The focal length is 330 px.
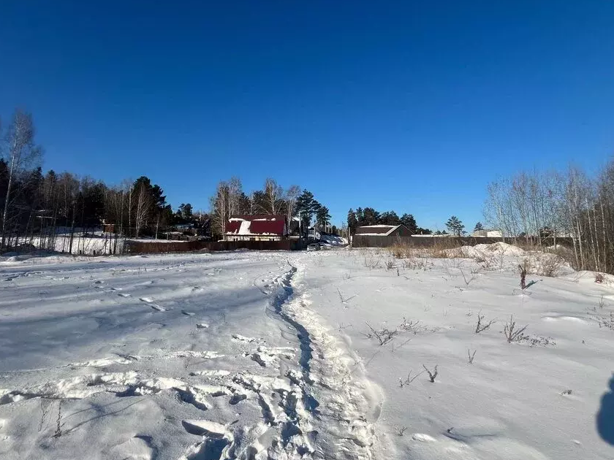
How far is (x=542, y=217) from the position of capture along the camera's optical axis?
27.0m

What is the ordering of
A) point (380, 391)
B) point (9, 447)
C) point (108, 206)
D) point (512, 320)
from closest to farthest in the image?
1. point (9, 447)
2. point (380, 391)
3. point (512, 320)
4. point (108, 206)

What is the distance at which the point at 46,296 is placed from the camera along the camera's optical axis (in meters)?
5.99

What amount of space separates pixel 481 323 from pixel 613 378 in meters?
2.06

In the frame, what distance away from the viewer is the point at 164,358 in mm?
3482

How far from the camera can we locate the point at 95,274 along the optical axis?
9959mm

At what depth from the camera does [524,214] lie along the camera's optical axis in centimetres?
2886

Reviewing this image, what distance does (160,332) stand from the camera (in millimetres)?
4325

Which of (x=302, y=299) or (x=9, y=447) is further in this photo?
(x=302, y=299)

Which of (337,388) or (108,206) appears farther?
(108,206)

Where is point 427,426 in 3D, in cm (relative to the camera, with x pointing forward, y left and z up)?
(240, -88, -143)

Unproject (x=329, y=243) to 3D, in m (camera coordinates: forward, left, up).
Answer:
(61.57, -4.16, -2.58)

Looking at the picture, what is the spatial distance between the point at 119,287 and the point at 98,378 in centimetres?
508

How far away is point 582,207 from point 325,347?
21.3m

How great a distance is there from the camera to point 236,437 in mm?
2231

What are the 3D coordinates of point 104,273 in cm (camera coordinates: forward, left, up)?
(1026, 637, -137)

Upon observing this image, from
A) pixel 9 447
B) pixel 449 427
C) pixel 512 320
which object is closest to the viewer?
pixel 9 447

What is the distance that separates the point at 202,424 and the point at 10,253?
25.8 m

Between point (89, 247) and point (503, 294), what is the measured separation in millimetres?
35677

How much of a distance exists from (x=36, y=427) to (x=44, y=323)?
2710mm

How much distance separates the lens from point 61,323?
4362 mm

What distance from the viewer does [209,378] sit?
10.2 ft

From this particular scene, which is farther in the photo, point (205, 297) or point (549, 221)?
point (549, 221)
